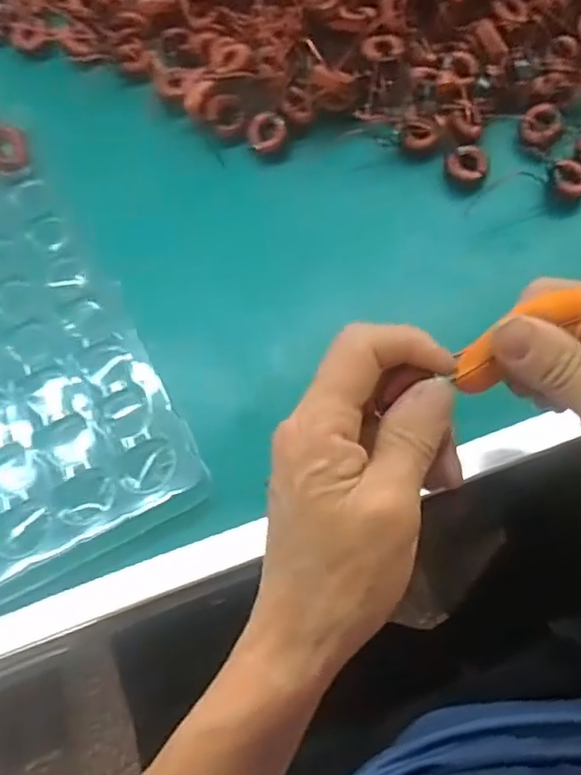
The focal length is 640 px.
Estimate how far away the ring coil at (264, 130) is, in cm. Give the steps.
Opposite edges: (267, 111), (267, 155)
True size ≈ 2.9 cm
Size in pixels = 155 − 111 = 44 px
Distance = focal length × true size / size in pixels = 640 × 2.9 / 44 = 42.2 cm
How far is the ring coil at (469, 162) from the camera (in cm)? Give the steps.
Opposite edges: (444, 165), (488, 165)
True size ≈ 2.8 cm
Size in pixels = 488 − 444 = 44 px
Distance = focal length × true size / size in pixels = 640 × 2.8 / 44 = 40.7 cm
